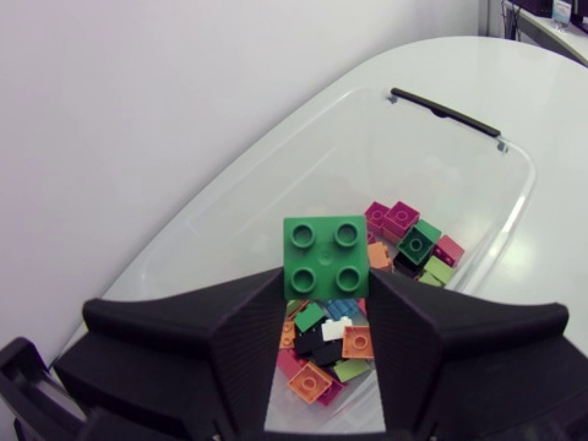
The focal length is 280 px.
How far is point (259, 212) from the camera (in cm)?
24.1
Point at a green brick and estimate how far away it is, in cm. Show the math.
Pixel: (326, 255)
Endpoints: (283, 259), (368, 259)
Size in pixels = 368 - 283 = 85 px
Real size ~ 3.1 cm
Distance = focal length * real size / size in pixels = 280 * 3.1 / 85 = 10.2 cm
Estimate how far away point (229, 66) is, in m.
0.43
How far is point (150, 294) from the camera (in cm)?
17.3
